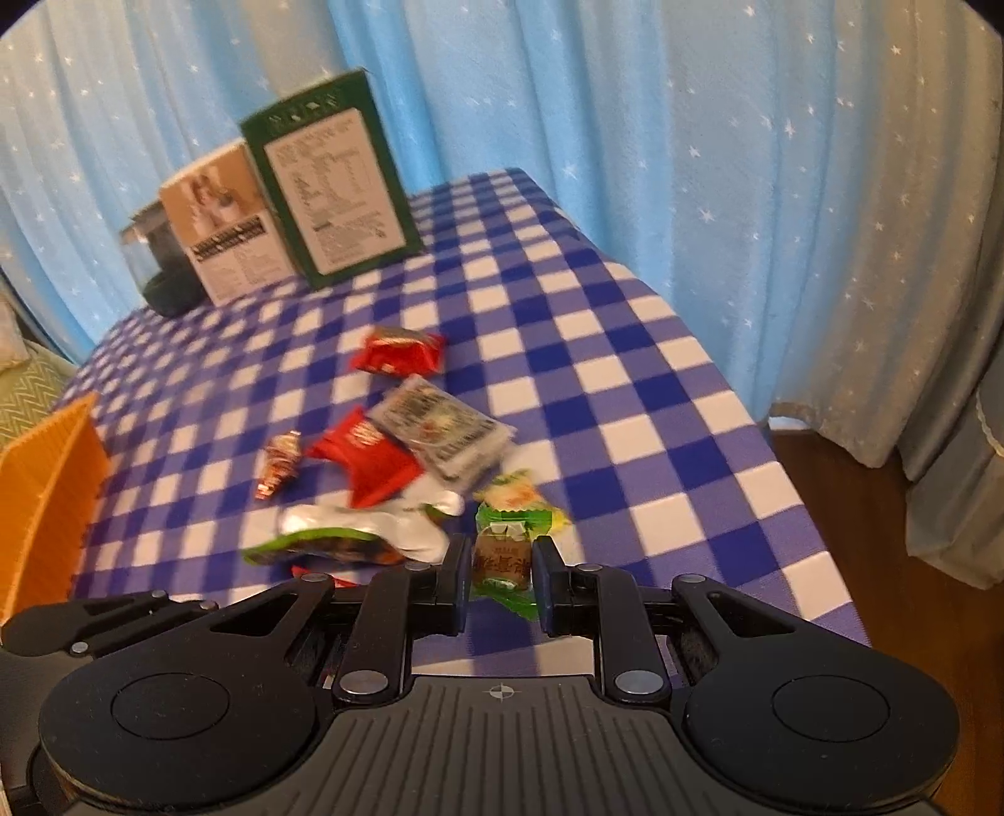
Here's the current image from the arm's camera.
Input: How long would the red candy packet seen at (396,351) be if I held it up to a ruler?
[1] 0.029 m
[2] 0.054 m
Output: 2
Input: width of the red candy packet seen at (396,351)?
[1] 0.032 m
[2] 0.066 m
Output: 1
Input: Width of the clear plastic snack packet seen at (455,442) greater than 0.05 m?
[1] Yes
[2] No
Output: 2
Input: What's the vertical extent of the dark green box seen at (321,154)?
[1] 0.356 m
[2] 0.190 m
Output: 2
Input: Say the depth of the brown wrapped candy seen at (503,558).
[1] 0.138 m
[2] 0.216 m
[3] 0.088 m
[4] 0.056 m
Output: 1
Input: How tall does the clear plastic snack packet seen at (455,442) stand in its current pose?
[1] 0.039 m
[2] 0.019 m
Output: 2
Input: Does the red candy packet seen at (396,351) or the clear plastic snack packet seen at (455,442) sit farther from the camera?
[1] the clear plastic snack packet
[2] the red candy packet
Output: 2
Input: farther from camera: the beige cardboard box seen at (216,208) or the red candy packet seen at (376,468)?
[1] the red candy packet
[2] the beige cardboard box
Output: 2
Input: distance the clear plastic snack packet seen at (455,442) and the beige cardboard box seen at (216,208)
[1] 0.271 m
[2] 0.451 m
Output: 2
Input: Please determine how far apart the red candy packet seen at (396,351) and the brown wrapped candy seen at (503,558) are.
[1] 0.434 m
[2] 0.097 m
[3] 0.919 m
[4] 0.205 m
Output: 4
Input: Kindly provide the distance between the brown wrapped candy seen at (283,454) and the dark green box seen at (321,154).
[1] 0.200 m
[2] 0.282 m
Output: 2
